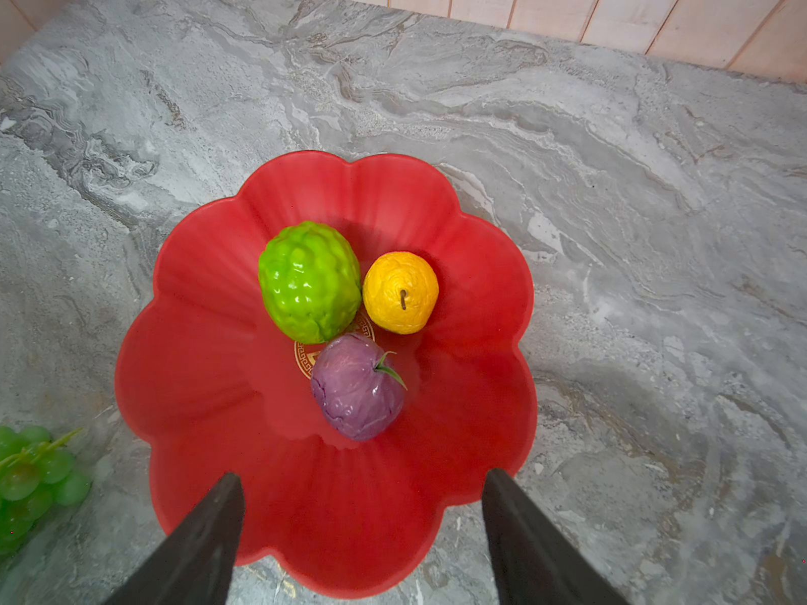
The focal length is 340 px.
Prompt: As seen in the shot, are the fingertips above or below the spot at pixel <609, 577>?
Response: In the shot, the fingertips are above the spot at pixel <609, 577>.

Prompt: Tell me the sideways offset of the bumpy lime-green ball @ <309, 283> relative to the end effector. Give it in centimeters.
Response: It's 2.6 centimeters to the left.

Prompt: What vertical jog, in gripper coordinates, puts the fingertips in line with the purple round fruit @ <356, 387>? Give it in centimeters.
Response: The up/down offset of the purple round fruit @ <356, 387> from the tool axis, in the end effector's frame, is 3.6 centimeters down.

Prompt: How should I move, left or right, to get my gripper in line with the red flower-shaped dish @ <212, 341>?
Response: Hmm, left.

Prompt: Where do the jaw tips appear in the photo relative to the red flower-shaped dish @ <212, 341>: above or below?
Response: In the photo, the jaw tips are below the red flower-shaped dish @ <212, 341>.

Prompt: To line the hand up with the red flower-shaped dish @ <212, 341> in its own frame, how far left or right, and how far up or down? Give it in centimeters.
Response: The alignment correction needed for the red flower-shaped dish @ <212, 341> in the gripper's frame is 10.3 centimeters to the left and 4.9 centimeters down.

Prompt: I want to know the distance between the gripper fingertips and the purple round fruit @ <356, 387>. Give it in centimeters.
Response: The purple round fruit @ <356, 387> is 8.9 centimeters away.

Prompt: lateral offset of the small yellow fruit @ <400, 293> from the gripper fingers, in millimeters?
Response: Around 26 millimeters to the right.

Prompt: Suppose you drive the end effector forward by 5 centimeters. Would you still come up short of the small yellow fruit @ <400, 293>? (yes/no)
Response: Yes.

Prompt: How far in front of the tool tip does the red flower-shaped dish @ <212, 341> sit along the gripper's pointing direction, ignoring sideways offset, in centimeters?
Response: About 14.4 centimeters.

